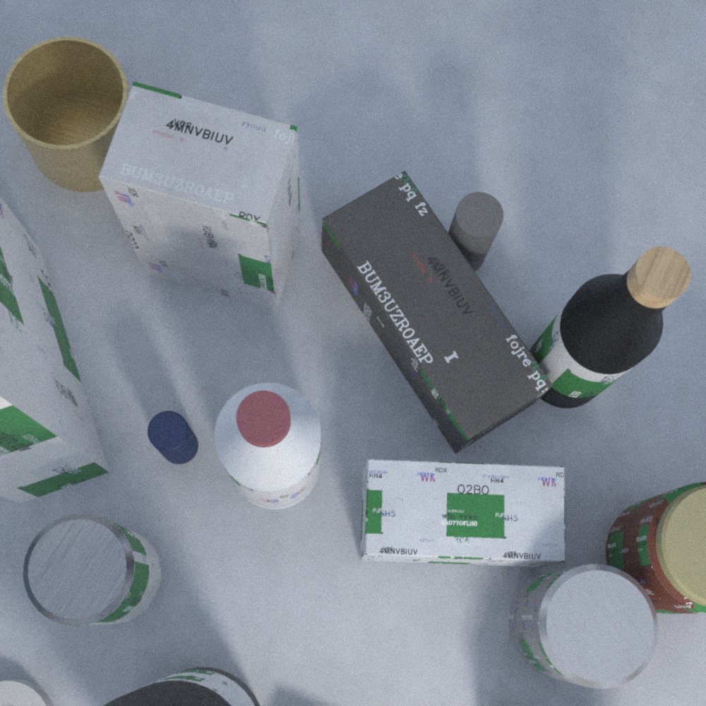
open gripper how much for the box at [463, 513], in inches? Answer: The true width of the box at [463, 513] is 2.6 inches.
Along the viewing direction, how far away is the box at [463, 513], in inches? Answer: From the viewpoint of this photo, the box at [463, 513] is 27.1 inches away.
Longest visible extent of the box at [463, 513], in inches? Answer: The actual length of the box at [463, 513] is close to 5.2 inches.
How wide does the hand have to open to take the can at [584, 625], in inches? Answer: The width of the can at [584, 625] is 2.9 inches.
